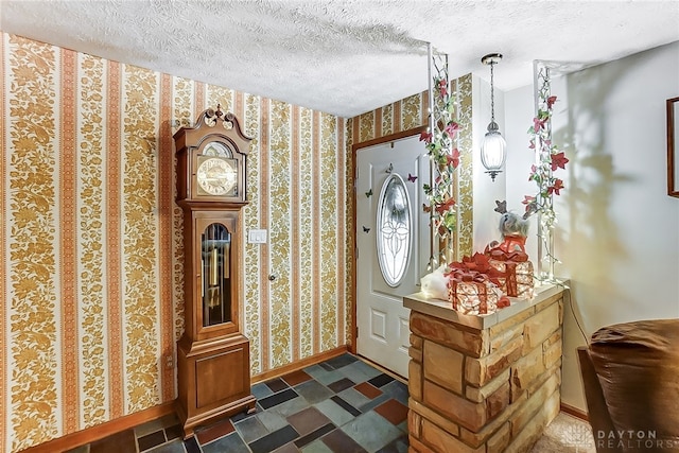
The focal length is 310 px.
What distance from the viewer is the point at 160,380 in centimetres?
206

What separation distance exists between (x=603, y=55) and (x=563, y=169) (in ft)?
2.17

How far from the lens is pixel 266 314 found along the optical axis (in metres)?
2.51

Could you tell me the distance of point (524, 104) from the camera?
2.19 meters

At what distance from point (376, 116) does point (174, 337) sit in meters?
2.34

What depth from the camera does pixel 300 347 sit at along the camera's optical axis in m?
2.71

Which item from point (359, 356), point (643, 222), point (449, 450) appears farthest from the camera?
point (359, 356)

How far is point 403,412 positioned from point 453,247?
3.82ft

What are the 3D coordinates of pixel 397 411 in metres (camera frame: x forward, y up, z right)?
(2.09, -1.25, 0.39)

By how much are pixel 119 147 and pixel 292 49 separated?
122 centimetres

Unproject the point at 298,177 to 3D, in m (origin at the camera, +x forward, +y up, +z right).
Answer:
(2.66, 0.42, -0.35)

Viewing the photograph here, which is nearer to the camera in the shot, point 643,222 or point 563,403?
point 643,222

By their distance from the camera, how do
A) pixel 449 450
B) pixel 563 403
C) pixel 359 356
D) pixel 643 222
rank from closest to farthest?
pixel 449 450
pixel 643 222
pixel 563 403
pixel 359 356

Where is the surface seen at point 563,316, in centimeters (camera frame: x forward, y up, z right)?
(206, -60, 150)

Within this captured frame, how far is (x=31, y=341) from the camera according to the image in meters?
1.66

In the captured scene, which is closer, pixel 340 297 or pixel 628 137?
pixel 628 137

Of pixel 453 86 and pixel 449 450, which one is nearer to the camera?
pixel 449 450

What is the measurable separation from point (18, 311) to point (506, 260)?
2.59 metres

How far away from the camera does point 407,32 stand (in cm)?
159

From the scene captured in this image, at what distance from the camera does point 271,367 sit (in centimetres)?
254

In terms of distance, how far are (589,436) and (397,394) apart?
115 cm

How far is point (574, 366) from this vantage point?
2023 mm

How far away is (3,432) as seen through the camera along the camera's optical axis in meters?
1.59
